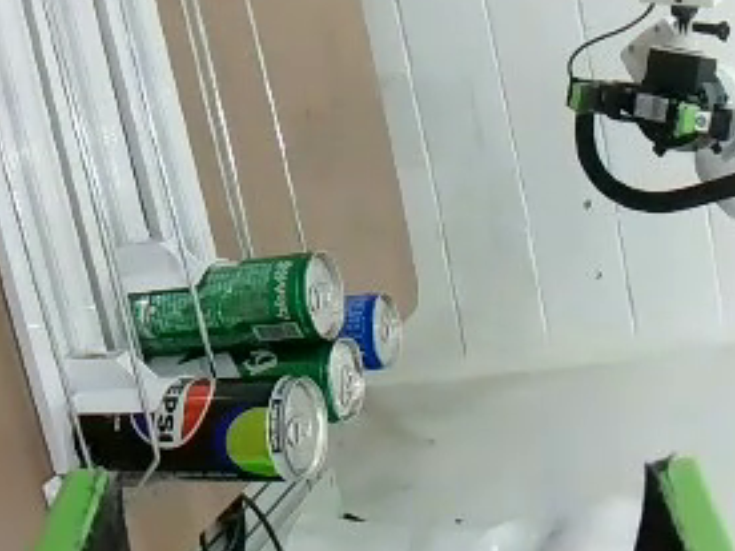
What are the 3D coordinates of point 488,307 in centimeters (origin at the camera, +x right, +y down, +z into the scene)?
(27.7, 7.5, 219.7)

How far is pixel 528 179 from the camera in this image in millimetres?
2089

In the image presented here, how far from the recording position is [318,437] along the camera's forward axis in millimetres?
512

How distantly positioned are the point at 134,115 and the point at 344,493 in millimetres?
1907

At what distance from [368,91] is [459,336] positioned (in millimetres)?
1246

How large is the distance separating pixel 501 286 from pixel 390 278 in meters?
1.136

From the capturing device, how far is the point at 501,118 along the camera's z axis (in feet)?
6.814

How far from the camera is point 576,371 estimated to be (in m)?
2.138

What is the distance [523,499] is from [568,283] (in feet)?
1.748

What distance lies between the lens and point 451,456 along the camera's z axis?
229.0cm

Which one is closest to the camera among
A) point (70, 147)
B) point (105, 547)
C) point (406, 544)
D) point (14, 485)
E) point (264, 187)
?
point (105, 547)

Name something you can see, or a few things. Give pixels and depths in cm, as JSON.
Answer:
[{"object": "rack", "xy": [67, 121], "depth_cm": 54.8}]

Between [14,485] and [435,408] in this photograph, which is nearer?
[14,485]

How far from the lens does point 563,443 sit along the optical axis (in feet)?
7.169

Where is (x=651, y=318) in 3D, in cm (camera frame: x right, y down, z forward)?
(62.2, 10.0, 206.1)

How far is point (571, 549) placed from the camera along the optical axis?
93.2cm

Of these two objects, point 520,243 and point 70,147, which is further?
point 520,243

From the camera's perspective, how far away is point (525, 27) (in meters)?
2.005
